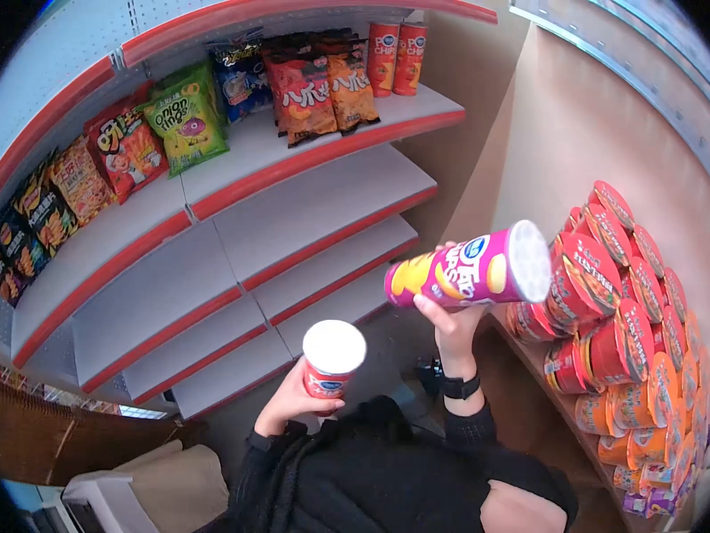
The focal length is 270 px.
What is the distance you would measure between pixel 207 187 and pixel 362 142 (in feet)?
0.998

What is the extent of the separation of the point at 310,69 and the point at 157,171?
0.354 meters

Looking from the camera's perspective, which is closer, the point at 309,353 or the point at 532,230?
the point at 532,230

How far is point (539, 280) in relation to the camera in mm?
194

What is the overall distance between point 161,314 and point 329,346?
63.2 cm

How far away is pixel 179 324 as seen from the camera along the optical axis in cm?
61.7

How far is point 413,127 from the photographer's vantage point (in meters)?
0.531

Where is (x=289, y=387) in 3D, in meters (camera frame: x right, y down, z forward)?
(-0.095, 0.172, 0.358)

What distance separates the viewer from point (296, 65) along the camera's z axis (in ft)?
1.149

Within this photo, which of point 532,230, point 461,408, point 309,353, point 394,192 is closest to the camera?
point 532,230

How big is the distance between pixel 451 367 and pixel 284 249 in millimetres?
522

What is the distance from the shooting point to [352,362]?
28.8 cm

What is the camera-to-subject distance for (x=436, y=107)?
54.9cm

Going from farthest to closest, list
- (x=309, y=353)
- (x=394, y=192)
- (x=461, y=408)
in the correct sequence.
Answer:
(x=394, y=192) > (x=461, y=408) > (x=309, y=353)

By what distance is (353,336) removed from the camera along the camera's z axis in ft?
1.021

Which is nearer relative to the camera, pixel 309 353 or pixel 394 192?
pixel 309 353

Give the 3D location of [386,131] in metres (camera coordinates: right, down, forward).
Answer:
(0.063, -0.279, 0.510)

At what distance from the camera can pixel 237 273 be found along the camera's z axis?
2.196 ft

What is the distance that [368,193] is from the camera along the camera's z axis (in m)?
0.761

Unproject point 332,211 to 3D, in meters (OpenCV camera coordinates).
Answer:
(-0.061, -0.148, 0.731)

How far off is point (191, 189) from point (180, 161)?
66 millimetres

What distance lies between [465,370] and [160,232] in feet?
1.725
